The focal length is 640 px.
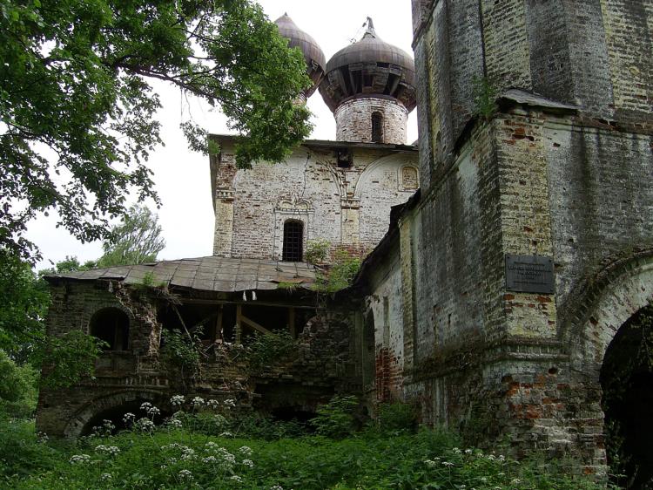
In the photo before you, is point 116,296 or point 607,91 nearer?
point 607,91

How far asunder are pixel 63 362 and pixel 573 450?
22.9 feet

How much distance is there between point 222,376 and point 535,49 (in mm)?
9202

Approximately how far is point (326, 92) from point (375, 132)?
2628mm

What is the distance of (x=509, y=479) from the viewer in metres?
6.06

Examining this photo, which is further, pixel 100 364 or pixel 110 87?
pixel 100 364

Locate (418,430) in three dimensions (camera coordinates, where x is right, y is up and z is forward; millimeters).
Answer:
(1362, -2744, 9438)

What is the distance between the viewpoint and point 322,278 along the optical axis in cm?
1603

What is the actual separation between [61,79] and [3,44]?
1254mm

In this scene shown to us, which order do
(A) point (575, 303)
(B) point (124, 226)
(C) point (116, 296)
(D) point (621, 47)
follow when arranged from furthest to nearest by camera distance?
(B) point (124, 226) > (C) point (116, 296) > (D) point (621, 47) > (A) point (575, 303)

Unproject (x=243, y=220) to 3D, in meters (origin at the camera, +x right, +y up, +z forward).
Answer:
(-2.48, 0.74, 19.02)

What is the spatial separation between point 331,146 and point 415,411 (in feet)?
37.6

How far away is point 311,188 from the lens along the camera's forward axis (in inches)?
773

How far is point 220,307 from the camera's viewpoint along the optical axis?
51.6 ft

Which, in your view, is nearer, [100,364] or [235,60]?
[235,60]

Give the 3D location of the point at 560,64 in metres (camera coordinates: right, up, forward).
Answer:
(3.16, 2.43, 8.61)

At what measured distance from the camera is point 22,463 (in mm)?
9195

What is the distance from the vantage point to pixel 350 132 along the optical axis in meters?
22.0

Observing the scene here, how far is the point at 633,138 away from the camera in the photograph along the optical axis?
26.8 feet

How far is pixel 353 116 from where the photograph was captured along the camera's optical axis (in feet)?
72.7

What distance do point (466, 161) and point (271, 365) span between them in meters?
7.61

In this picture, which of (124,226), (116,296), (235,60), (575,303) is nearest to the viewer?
(575,303)

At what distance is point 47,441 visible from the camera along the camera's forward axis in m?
12.1
